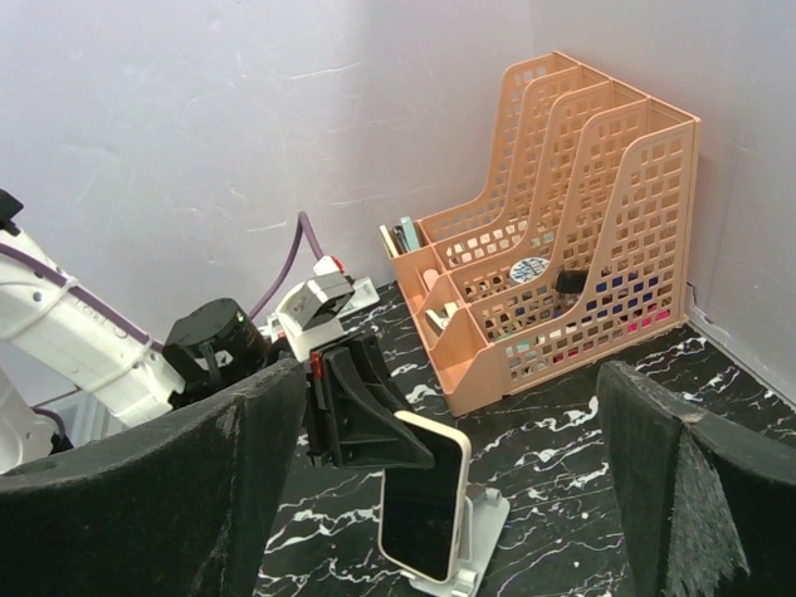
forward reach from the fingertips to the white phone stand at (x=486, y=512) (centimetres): 11.1
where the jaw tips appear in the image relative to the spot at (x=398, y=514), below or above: above
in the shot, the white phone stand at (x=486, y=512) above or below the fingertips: below
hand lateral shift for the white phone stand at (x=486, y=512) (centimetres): right: 1.8
